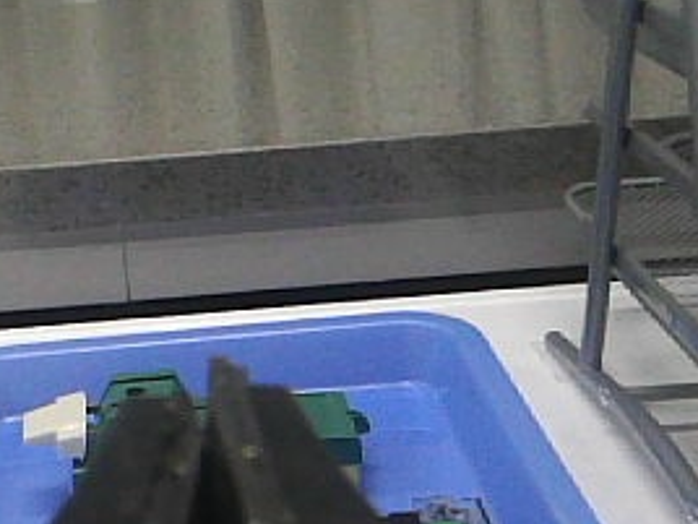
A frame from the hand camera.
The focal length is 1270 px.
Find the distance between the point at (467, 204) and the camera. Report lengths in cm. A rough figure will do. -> Approximately 73 centimetres.
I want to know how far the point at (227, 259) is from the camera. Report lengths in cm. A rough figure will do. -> Approximately 73 centimetres.
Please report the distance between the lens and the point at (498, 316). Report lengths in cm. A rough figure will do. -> Approximately 71 centimetres.
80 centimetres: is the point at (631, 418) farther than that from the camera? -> No.
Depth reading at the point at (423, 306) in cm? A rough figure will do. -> Approximately 73 centimetres.
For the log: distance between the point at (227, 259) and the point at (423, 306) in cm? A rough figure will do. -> Approximately 11 centimetres.
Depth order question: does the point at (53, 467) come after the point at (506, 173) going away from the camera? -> No.
